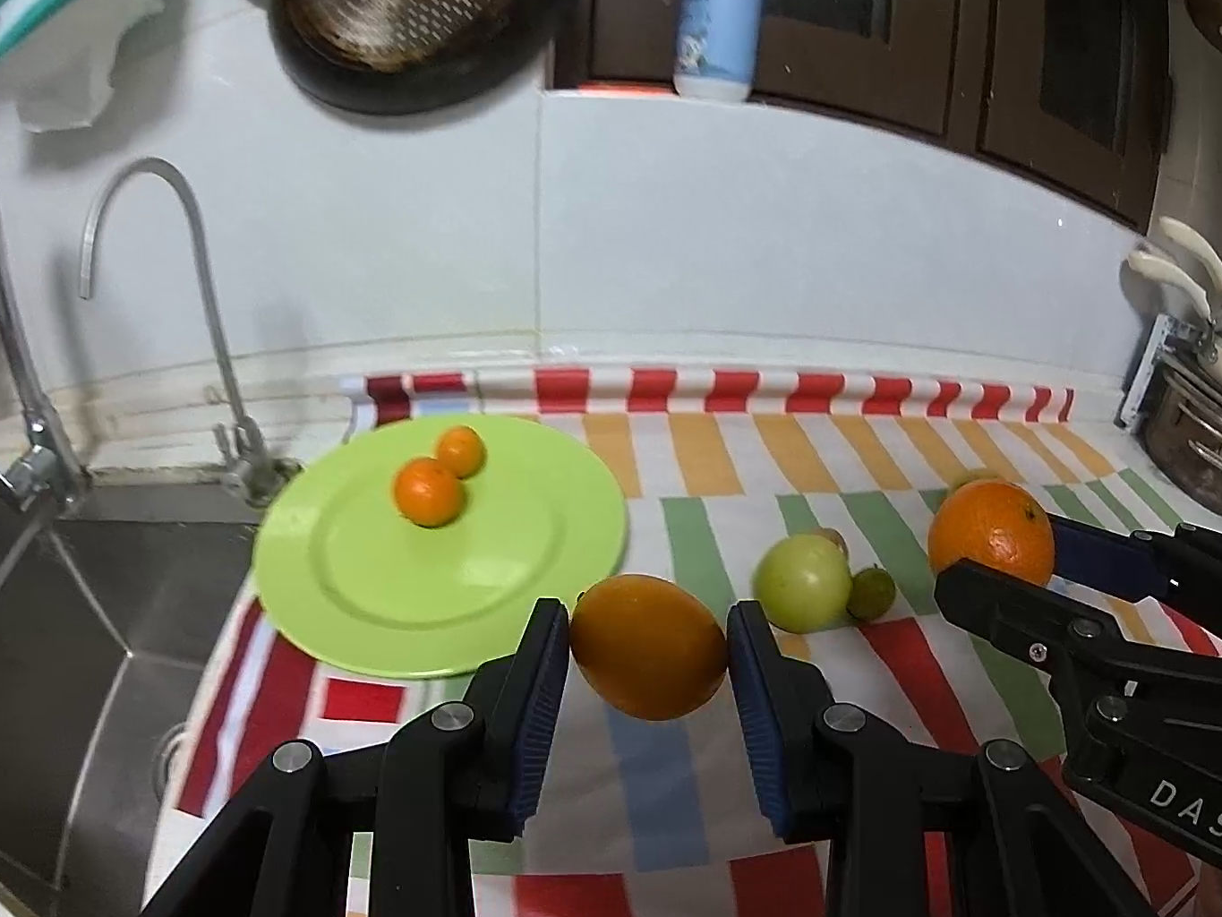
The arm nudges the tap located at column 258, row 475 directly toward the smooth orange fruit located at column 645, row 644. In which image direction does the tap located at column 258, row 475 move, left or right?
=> right
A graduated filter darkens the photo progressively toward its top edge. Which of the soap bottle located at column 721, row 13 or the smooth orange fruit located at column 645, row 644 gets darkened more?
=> the soap bottle
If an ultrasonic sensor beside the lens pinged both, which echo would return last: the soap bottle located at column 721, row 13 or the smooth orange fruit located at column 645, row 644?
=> the soap bottle
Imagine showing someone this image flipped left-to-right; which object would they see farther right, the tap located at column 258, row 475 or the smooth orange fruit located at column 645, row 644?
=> the tap
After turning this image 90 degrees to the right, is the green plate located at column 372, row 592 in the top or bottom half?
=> top
